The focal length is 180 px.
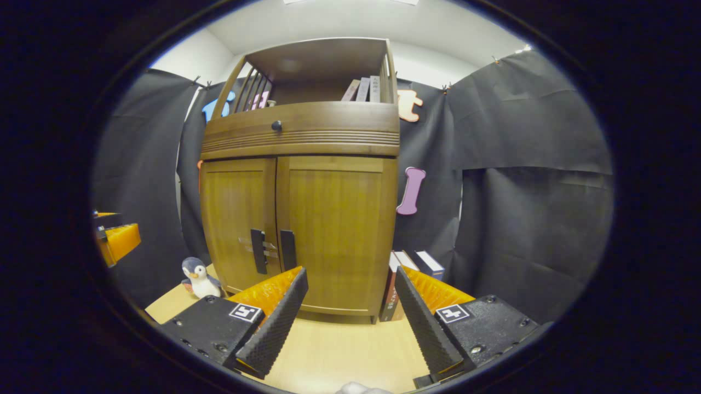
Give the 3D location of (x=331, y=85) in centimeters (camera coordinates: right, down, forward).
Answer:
(-10.6, -68.6, 71.7)

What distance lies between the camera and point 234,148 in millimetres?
367

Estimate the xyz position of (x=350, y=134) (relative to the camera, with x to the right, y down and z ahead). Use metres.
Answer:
(-0.003, -0.170, 0.370)

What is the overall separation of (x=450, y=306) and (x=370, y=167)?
0.342 m

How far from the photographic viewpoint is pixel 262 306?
7.7cm

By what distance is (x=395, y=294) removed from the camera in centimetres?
45.4

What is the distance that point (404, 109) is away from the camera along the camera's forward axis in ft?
2.977

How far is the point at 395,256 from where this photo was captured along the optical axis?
1.790 ft

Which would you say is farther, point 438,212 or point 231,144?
point 438,212

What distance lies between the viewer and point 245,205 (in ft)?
1.287

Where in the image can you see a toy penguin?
(198, 279)

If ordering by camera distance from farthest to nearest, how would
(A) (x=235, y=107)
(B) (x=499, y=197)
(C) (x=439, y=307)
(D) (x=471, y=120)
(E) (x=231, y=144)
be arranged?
(D) (x=471, y=120) > (B) (x=499, y=197) > (A) (x=235, y=107) > (E) (x=231, y=144) > (C) (x=439, y=307)

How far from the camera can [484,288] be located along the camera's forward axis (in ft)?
1.938

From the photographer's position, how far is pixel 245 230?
40.2 cm

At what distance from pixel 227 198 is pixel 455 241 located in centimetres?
122.7

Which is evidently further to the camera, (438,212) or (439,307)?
(438,212)

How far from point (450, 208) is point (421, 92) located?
0.916 metres

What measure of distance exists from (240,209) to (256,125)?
253 mm
